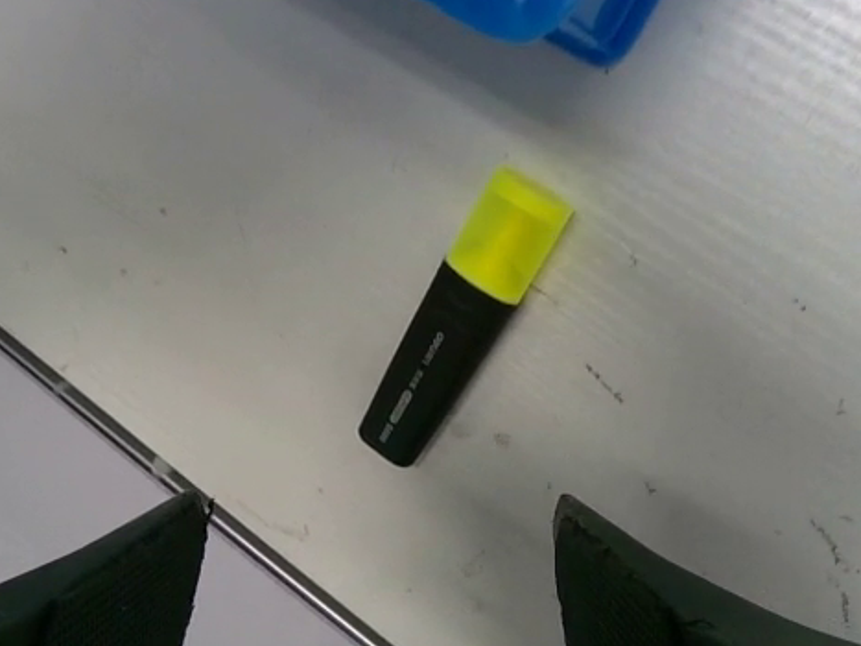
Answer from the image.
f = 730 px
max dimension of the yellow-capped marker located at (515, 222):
4.1 inches
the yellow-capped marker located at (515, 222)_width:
1.0 inches
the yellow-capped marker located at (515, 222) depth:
8.1 inches
